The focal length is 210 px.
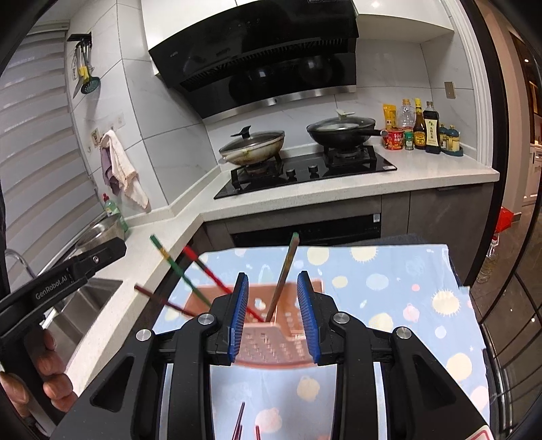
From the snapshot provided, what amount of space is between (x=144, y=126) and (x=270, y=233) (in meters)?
0.684

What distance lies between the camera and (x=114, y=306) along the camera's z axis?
40.6 cm

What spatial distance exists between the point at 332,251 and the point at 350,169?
45.5cm

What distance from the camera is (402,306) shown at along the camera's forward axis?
1.046ft

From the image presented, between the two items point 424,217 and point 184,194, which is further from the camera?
point 184,194

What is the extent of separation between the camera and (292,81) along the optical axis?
34.66 inches

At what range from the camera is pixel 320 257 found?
1.579 feet

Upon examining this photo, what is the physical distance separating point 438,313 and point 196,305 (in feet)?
1.383

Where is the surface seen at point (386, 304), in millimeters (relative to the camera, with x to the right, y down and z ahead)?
(215, 144, 336)

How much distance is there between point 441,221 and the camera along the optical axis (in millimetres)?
666

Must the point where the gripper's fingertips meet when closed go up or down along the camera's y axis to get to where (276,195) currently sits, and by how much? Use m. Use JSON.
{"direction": "up", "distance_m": 0.152}

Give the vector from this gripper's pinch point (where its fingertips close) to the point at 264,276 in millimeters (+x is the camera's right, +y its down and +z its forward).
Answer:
(-20, 79, 360)

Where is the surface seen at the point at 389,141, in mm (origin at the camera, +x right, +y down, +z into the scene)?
(610, -448, 912)

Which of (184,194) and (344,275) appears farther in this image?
(184,194)

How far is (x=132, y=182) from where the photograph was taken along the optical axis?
2.432ft

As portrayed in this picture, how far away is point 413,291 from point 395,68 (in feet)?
4.040

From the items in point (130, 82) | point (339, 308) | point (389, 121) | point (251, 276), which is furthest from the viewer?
point (389, 121)

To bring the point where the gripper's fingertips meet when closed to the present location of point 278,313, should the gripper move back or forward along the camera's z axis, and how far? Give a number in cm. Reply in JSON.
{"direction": "forward", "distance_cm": 16.4}

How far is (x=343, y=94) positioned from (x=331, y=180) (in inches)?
25.48

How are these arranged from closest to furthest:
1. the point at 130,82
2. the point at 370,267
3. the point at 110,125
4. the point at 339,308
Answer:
the point at 339,308, the point at 370,267, the point at 130,82, the point at 110,125

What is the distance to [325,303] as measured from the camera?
0.297ft

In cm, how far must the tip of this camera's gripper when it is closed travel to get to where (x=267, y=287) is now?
14.9

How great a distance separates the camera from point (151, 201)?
31.68 inches

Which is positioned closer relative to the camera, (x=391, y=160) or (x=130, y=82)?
(x=130, y=82)

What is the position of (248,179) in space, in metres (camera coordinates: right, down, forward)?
(-0.112, -0.223, 0.948)

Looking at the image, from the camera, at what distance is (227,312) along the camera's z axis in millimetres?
83

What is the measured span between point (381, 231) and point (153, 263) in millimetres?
808
